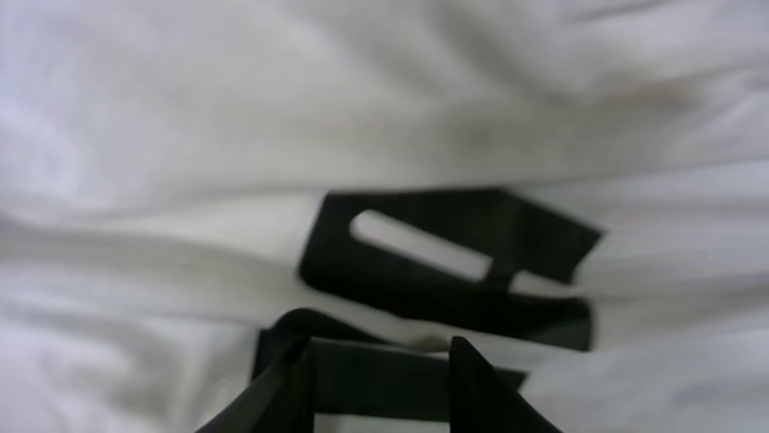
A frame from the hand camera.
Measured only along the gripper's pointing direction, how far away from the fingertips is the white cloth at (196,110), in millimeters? 24
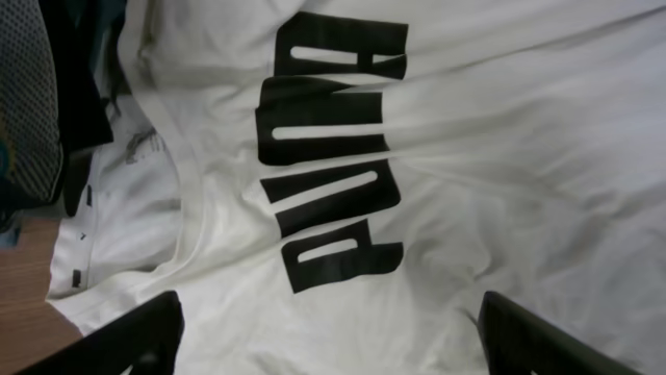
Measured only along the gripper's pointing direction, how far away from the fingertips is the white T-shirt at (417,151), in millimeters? 154
